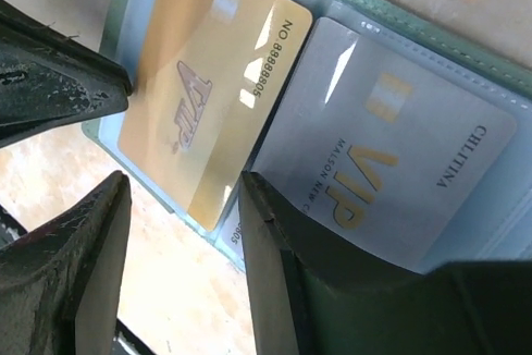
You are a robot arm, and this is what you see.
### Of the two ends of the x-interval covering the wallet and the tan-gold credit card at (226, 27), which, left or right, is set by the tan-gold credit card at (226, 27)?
Left

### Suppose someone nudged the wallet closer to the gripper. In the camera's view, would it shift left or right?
Left

